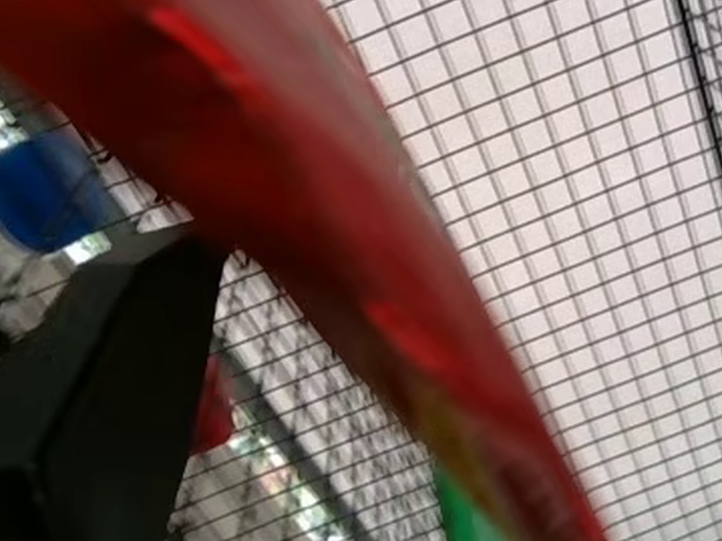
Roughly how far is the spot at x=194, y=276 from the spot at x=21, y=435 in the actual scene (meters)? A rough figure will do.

About 0.03 m.

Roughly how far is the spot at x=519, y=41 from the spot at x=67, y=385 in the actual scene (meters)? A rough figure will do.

About 0.65 m.

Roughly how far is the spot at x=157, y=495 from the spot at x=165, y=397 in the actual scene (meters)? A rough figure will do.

About 0.01 m.

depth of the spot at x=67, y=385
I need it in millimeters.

About 70 mm.

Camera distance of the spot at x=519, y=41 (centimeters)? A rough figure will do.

About 67 cm.

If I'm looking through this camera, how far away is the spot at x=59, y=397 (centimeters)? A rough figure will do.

About 7 cm.

